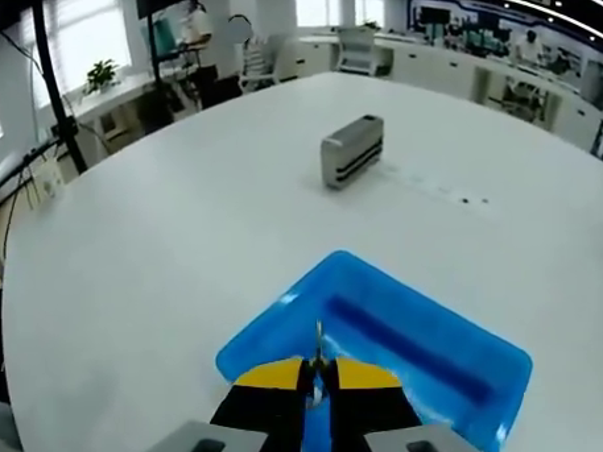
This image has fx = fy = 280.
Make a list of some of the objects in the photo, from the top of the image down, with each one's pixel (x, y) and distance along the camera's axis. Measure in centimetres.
1. computer monitor: [429, 16]; 363.9 cm
2. computer monitor: [487, 20]; 312.7 cm
3. gray office chair: [356, 45]; 230.5 cm
4. green potted plant: [102, 75]; 183.1 cm
5. black metal stand: [162, 90]; 143.1 cm
6. white desk: [91, 107]; 133.9 cm
7. gray metal box: [351, 150]; 33.2 cm

